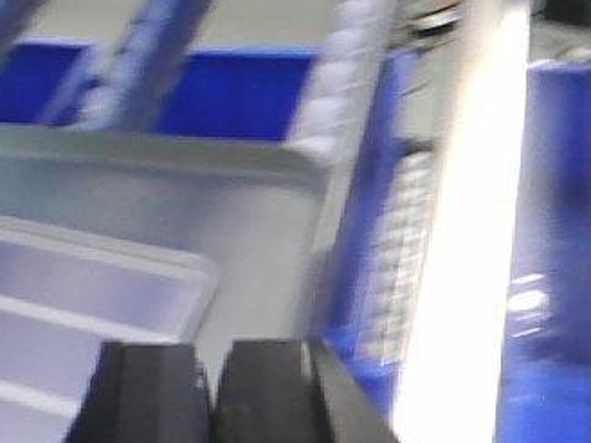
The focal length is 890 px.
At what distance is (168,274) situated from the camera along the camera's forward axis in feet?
1.592

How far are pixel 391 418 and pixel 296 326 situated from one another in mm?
104

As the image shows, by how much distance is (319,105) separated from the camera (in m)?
0.560

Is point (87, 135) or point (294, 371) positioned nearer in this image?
point (294, 371)

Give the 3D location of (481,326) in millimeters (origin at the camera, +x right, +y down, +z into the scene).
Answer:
(78, 44, 394)

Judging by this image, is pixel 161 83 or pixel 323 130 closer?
pixel 323 130

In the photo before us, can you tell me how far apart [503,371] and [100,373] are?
0.319 meters

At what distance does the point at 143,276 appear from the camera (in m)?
0.486

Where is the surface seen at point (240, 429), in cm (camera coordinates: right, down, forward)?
(-0.6, 2.2, 9.8)

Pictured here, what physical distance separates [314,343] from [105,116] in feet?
1.735

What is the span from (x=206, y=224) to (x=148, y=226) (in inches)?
1.34

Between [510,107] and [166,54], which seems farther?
[166,54]

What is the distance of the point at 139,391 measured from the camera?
100mm

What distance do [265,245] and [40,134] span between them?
176 millimetres

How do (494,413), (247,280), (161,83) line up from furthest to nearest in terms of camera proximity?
(161,83)
(247,280)
(494,413)

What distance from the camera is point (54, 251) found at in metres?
0.505

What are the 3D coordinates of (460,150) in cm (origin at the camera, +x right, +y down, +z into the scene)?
(8.4, -3.7, 46.6)

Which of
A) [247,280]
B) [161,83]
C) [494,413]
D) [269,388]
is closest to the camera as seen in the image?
[269,388]

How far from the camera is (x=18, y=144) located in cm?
57.0

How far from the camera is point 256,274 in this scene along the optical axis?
0.484 meters

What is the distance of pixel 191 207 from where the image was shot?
1.715 ft

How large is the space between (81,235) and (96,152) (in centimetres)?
6.9

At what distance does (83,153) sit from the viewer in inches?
22.02
